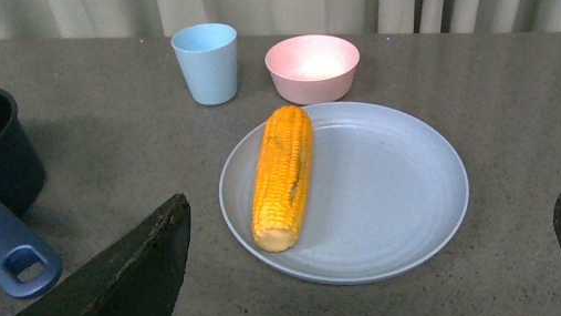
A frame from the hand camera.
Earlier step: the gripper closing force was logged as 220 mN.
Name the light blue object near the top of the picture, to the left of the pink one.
A cup
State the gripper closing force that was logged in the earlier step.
The logged gripper closing force was 220 mN.
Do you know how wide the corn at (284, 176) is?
It's about 1.8 inches across.
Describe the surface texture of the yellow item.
Bumpy rows of kernels
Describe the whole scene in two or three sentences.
A yellow ear of corn lies on the left side of a pale round plate on a dark grey-brown surface. A light blue cup and a pink bowl sit behind the plate, and a dark object and a blue handle-like part are partly visible at the left edge. Black gripper parts show at the lower left and right edge.
